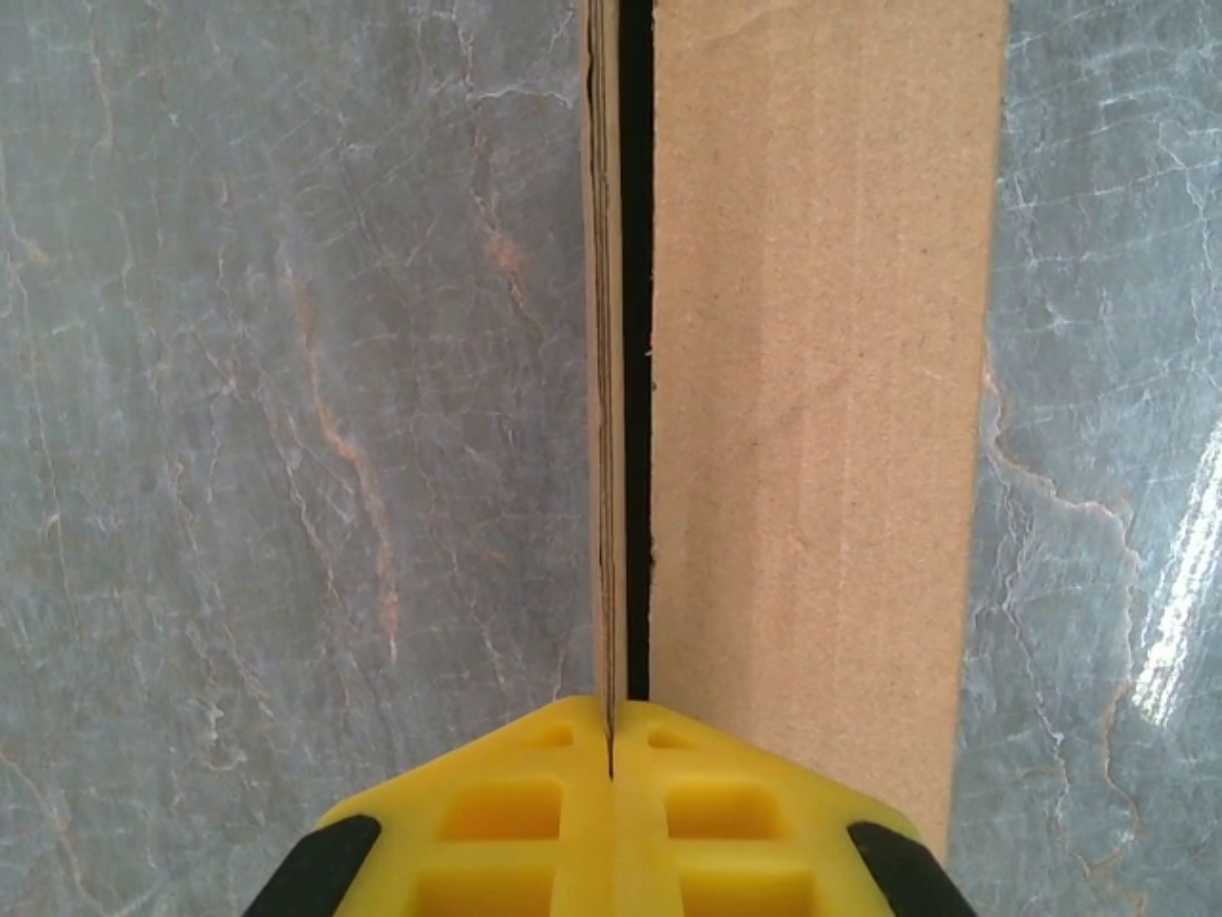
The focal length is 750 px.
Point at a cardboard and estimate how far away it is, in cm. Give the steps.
Position in the image: (825, 167)
Endpoints: (655, 423), (974, 425)
Apparent size = √((974 - 655)² + (425 - 423)²) = 319 px
Physical size ≈ 4.6 cm
Depth = focal length · physical size / apparent size = 750 · 4.6 / 319 = 10.8 cm
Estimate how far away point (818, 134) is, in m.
0.105
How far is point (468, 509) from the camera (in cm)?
31.9
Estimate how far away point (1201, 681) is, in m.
0.244
